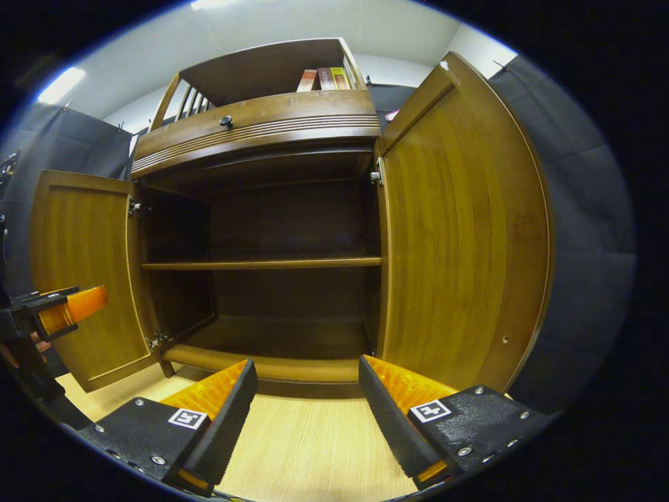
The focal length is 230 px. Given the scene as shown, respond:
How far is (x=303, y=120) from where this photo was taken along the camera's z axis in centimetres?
34.9

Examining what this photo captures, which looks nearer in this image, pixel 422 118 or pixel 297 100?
pixel 422 118

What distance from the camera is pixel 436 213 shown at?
0.20m

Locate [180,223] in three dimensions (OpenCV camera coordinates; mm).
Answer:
(-482, -105, 577)

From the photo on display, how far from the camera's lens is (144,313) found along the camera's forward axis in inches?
15.35

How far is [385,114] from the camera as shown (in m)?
0.85

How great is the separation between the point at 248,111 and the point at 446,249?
1.491 ft

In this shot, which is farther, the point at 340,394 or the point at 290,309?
the point at 290,309

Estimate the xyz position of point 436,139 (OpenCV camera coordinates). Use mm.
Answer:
(101, -117, 170)

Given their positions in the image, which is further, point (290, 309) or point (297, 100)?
point (290, 309)

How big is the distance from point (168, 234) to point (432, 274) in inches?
26.23

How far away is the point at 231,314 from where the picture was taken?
2.586ft

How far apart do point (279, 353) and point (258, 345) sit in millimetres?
90

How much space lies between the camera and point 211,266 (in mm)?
376

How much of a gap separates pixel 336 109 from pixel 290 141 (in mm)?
121

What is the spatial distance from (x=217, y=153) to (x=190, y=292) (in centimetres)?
53.6

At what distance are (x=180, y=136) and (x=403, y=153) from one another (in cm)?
46.7

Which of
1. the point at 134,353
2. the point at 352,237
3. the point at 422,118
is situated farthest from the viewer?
the point at 352,237

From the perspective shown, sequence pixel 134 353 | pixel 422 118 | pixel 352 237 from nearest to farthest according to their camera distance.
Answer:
pixel 422 118
pixel 134 353
pixel 352 237

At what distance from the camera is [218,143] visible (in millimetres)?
352

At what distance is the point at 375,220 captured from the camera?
1.539ft

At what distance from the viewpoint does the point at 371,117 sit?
0.34 m

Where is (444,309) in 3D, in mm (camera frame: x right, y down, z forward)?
(106, 61, 186)
